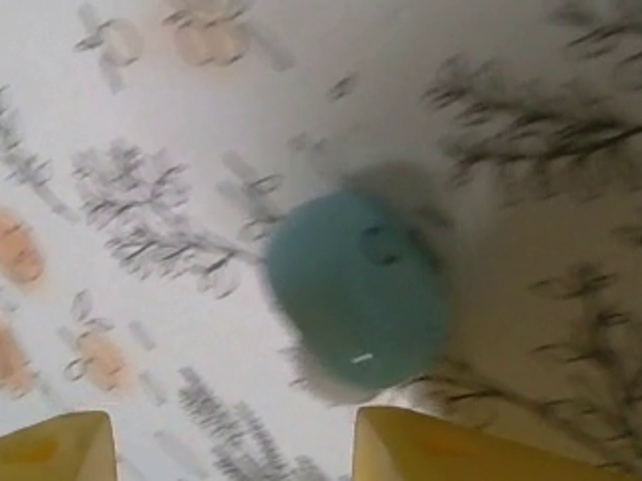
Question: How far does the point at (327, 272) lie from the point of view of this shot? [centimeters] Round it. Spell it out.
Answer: Eight centimetres

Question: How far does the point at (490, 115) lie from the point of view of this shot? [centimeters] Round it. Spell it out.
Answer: Seven centimetres

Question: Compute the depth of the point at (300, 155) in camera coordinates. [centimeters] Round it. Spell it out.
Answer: Nine centimetres

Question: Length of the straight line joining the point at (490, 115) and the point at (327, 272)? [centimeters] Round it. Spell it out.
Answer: Two centimetres

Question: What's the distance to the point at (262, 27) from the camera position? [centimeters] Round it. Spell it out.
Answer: Eight centimetres

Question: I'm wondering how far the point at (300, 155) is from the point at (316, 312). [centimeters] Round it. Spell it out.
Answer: Two centimetres

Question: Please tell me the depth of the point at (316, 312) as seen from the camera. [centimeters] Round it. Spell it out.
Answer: Eight centimetres

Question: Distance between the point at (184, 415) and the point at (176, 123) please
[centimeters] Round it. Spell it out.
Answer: Six centimetres

